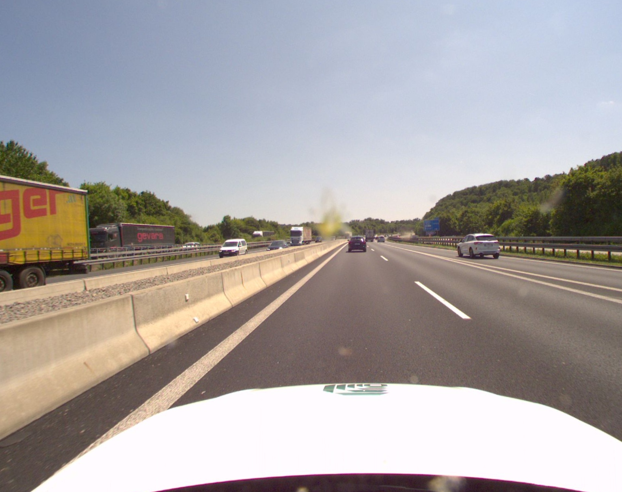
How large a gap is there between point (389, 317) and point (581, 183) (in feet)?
167

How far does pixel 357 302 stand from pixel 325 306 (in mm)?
999

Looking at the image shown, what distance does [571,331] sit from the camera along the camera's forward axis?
5.78 metres

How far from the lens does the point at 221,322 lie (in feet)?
24.9

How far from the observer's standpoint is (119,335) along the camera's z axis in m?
5.19

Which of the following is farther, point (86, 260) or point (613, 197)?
point (613, 197)

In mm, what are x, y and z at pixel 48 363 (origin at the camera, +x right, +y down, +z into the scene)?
(-2472, 1100, 4086)

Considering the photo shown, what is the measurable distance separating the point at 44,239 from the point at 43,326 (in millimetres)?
13384

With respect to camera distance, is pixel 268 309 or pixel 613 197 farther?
pixel 613 197

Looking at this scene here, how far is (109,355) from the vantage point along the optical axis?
4.88 metres

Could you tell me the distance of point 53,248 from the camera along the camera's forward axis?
15.8 m

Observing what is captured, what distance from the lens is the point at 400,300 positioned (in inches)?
366

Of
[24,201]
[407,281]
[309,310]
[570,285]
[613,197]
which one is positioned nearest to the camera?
[309,310]

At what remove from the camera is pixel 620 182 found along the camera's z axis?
39.8 metres

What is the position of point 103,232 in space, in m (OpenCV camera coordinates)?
(-9.20, -0.64, 18.79)

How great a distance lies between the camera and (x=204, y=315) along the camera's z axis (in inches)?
297

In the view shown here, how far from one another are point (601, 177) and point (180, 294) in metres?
51.8

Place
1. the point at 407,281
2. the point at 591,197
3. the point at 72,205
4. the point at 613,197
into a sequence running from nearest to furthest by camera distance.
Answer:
the point at 407,281, the point at 72,205, the point at 613,197, the point at 591,197

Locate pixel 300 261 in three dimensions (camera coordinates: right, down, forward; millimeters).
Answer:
(-421, 791, 20866)

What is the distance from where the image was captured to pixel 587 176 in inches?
1803

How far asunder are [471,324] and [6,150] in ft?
204

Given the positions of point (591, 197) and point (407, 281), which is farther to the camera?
point (591, 197)

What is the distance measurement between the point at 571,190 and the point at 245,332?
175ft
